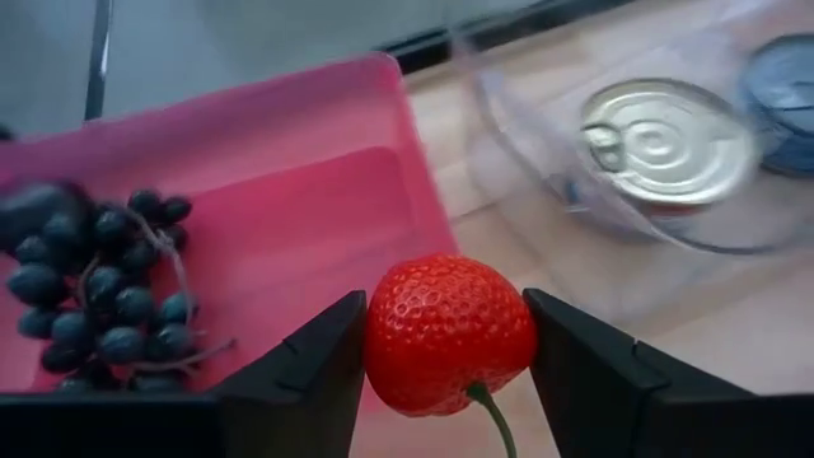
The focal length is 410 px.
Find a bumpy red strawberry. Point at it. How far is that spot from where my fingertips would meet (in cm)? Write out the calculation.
Where the fingertips would meet: at (448, 304), depth ≈ 11.0 cm
Bumpy red strawberry: at (448, 333), depth ≈ 8.2 cm
Forward = object depth - fingertip depth = 8.2 - 11.0 = -2.8 cm
Right of the fingertips ≈ -0.3 cm
Down from the fingertips ≈ 0.1 cm
Straight-line distance = sqrt(forward^2 + right^2 + down^2) = sqrt((-2.8)^2 + (-0.3)^2 + 0.1^2) = 2.8 cm
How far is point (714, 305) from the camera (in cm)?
21.3
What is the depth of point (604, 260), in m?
0.231
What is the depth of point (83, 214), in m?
0.222
